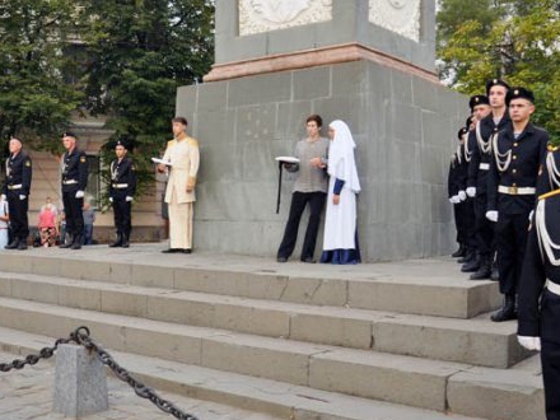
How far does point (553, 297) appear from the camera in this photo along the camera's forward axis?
4169mm

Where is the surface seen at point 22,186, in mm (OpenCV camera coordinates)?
(-4437, -409, 12372)

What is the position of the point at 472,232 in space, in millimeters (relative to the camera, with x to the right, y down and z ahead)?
(2272, 268, 8858)

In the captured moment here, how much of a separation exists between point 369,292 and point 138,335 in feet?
7.82

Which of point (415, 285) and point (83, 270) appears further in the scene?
point (83, 270)

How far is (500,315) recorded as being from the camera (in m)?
6.28

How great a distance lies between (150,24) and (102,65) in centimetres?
259

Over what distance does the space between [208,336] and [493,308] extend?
2651 mm

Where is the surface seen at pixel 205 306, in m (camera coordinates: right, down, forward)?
(-0.76, 0.98, 7.45)

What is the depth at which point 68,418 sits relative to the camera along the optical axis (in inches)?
221

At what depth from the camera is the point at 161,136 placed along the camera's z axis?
26398mm

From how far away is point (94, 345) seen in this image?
561 cm

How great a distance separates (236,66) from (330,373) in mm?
5761

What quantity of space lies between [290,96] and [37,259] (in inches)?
167

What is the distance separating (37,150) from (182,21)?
24.4ft

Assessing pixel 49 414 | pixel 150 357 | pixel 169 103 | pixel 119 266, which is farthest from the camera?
pixel 169 103

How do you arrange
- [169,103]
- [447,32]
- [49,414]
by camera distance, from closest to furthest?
[49,414]
[169,103]
[447,32]

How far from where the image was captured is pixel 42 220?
21.2 m

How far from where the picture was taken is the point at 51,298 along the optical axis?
30.0 ft

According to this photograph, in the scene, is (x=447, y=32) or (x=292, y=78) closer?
(x=292, y=78)

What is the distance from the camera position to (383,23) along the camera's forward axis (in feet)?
33.1

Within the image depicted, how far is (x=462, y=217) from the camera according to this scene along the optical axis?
31.0ft

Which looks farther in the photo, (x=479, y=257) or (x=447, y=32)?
(x=447, y=32)
